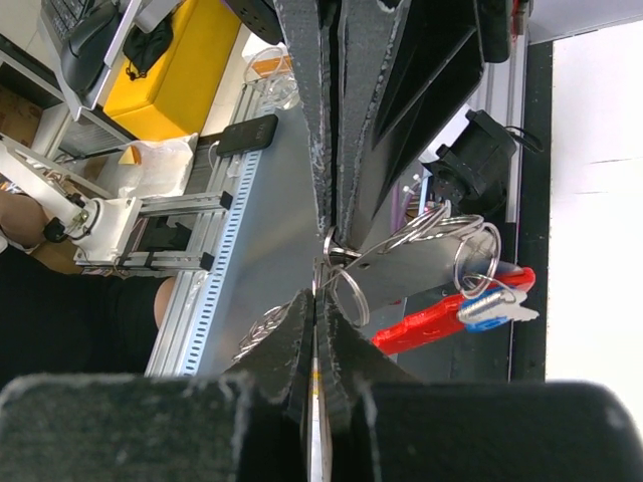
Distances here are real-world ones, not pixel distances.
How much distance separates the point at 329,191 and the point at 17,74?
9.338 ft

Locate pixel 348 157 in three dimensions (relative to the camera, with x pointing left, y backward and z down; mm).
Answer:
(-8, -132, -26)

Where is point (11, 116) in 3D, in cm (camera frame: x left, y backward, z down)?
(171.7, -237.9, -68.7)

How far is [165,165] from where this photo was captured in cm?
250.9

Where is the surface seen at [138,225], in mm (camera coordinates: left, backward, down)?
(398, -938, -34)

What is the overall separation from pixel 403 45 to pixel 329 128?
34 mm

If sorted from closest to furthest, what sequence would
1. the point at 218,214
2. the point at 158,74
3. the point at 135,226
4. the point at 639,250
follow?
the point at 639,250 < the point at 218,214 < the point at 135,226 < the point at 158,74

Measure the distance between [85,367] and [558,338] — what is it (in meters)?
0.889

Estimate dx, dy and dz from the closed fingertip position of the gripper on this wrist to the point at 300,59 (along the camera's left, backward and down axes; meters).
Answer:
(0.004, 0.022, -0.072)

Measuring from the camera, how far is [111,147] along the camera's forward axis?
113.94 inches

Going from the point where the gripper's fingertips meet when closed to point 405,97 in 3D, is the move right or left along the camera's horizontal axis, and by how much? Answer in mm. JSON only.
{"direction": "right", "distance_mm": 28}

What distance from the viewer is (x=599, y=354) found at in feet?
1.414

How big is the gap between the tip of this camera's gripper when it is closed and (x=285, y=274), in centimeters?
54.1

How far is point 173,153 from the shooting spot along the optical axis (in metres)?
2.515

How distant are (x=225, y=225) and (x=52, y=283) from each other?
1.517 ft

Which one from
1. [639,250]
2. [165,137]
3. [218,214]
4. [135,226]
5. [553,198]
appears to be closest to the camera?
[639,250]

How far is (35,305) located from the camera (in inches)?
35.36

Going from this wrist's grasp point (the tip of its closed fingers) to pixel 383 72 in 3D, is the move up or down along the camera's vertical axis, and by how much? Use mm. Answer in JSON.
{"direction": "up", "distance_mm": 64}

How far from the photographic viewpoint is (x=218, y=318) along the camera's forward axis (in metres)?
0.723

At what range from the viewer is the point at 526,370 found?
1.502 ft

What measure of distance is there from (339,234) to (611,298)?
424 mm

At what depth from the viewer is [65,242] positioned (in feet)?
3.300

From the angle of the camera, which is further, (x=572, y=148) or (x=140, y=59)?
(x=140, y=59)

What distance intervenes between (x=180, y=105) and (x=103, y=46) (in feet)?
6.709

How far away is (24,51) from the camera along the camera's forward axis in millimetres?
2105

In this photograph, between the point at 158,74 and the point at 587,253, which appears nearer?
the point at 587,253

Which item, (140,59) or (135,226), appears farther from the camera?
(140,59)
